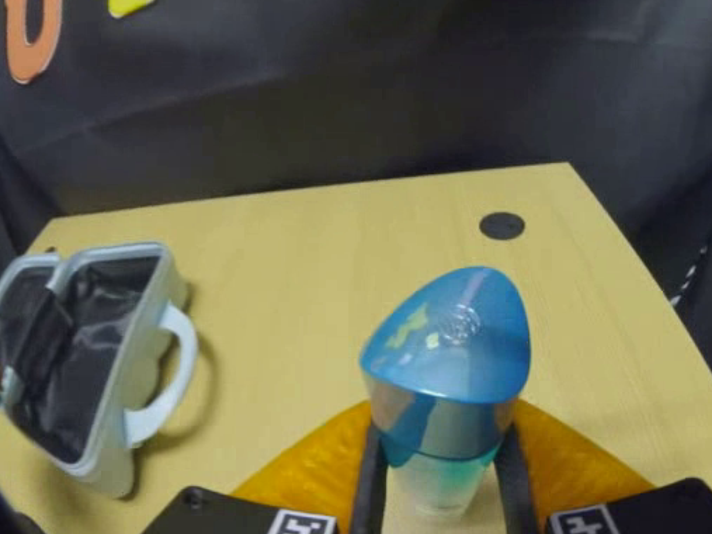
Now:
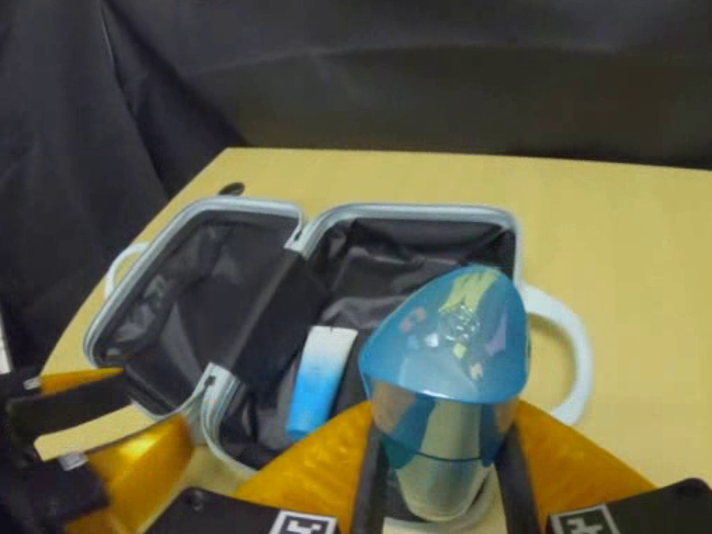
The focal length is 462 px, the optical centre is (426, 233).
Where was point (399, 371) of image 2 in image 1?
on the gripper
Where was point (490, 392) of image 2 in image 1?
on the gripper
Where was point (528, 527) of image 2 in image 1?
on the gripper
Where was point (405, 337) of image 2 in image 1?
on the gripper
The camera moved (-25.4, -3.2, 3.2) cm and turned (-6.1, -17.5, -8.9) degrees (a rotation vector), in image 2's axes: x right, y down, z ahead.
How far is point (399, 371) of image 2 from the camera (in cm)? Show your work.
Match in image 1: it moves with the camera, so can't triangulate
Estimated depth ~ 9.2 cm
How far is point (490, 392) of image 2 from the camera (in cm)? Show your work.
Match in image 1: it moves with the camera, so can't triangulate
Estimated depth ~ 8.8 cm
